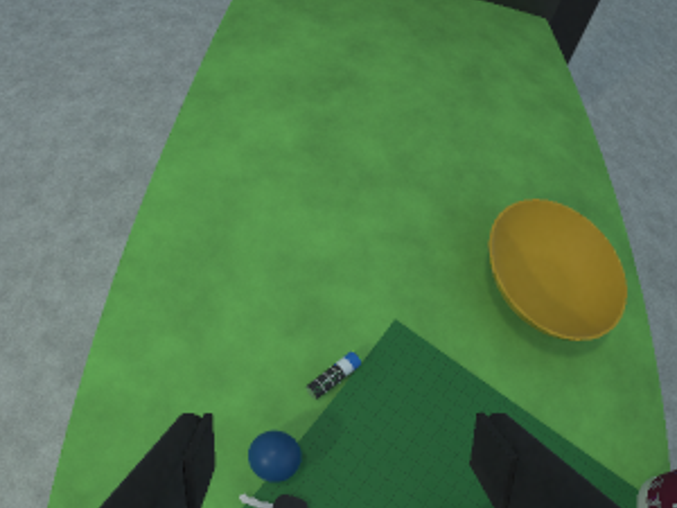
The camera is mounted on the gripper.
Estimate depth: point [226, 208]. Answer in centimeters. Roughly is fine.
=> 50 centimeters
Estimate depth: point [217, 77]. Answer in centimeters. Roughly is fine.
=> 61 centimeters
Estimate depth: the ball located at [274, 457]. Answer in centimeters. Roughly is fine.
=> 34 centimeters
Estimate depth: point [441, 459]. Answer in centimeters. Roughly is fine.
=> 39 centimeters
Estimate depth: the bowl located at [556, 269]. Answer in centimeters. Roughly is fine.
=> 51 centimeters
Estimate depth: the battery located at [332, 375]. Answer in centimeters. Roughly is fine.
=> 40 centimeters
